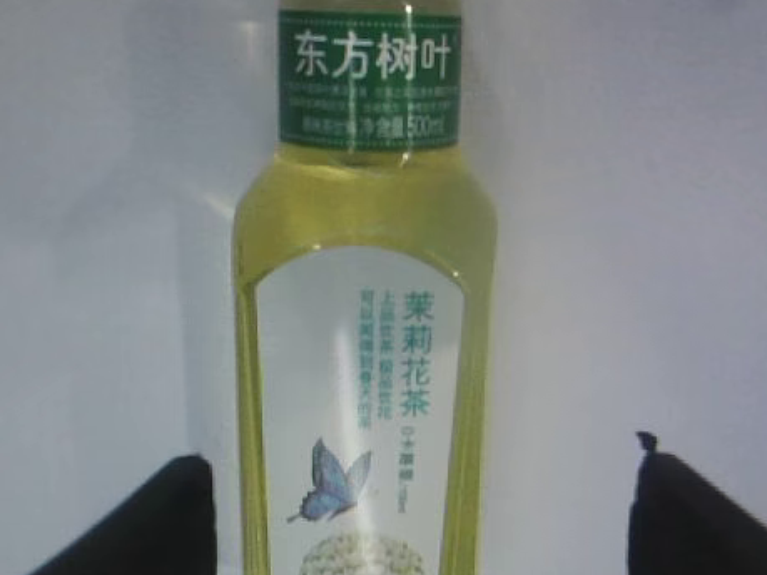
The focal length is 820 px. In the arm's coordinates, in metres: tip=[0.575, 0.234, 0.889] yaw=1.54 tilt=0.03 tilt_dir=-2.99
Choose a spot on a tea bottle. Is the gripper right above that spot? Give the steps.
Tea bottle: pixel (361, 341)
Spot straight below the gripper: (422, 365)
Offset right in the image ~ -0.012 m
Offset up in the image ~ 0.006 m
Image right, in the arm's axes = (cos(yaw), sin(yaw)) = (cos(1.54), sin(1.54)) = (0.031, 1.000)
Image up, in the arm's axes = (-sin(yaw), cos(yaw)) = (-1.000, 0.031)
Move = offset right * image right + offset up * image up = -0.012 * (0.031, 1.000) + 0.006 * (-1.000, 0.031) = (-0.006, -0.012) m
Target = tip + move = (0.575, 0.234) + (-0.006, -0.012) = (0.569, 0.222) m
Distance to move = sqrt((-0.006)**2 + (-0.012)**2) = 0.013 m
Lined up (within 0.02 m)? 0.013 < 0.02, so yes
